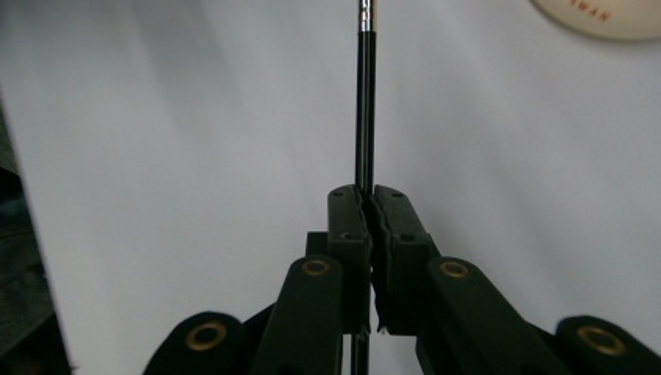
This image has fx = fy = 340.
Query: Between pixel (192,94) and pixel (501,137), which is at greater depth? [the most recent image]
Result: pixel (192,94)
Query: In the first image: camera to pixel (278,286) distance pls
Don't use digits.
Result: one hundred fifty-nine millimetres
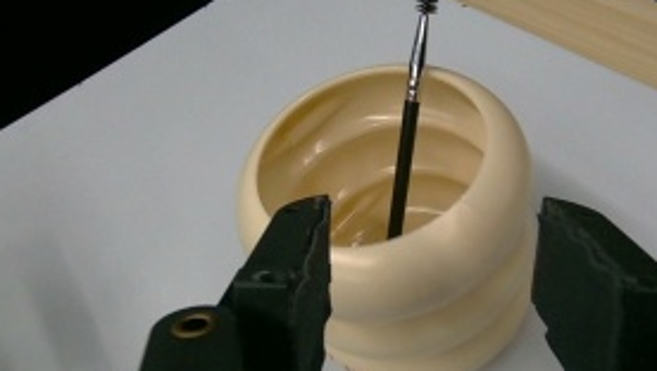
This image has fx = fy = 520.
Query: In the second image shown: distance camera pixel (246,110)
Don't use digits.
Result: three hundred seventy-two millimetres
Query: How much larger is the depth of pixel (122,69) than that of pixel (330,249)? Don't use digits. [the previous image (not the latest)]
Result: one hundred twenty-two millimetres
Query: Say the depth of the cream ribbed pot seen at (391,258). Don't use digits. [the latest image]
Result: one hundred forty-eight millimetres
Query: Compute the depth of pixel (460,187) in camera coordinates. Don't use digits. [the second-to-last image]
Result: one hundred fifty-nine millimetres
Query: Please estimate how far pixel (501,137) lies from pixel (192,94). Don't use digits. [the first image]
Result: one hundred sixty-three millimetres
